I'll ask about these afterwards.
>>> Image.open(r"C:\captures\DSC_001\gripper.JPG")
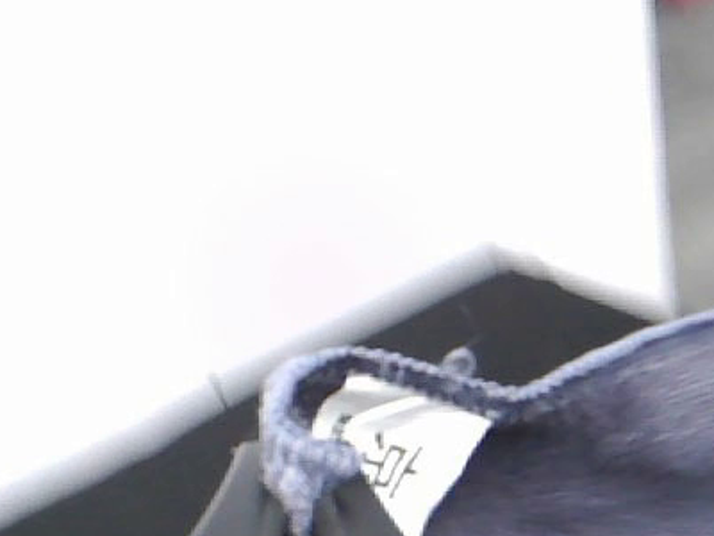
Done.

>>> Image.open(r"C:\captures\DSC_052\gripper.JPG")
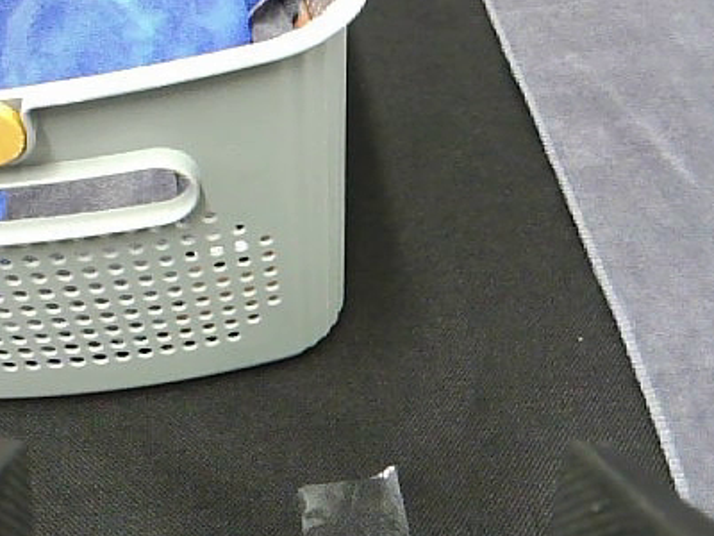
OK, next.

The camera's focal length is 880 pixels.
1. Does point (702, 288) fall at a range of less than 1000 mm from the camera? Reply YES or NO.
YES
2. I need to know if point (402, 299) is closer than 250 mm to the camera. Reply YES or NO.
NO
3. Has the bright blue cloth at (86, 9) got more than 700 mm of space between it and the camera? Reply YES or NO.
NO
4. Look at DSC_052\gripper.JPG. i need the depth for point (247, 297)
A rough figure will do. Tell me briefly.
The image puts point (247, 297) at a depth of 377 mm.
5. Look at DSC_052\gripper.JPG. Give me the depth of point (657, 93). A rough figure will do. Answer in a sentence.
The estimated depth of point (657, 93) from the camera is 559 mm.
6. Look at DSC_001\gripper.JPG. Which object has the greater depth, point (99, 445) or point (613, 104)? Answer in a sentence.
Of point (99, 445) and point (613, 104), the one farther from the camera is point (613, 104).
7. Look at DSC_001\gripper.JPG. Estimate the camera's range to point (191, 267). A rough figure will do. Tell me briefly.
The camera sees point (191, 267) at a depth of 880 mm.
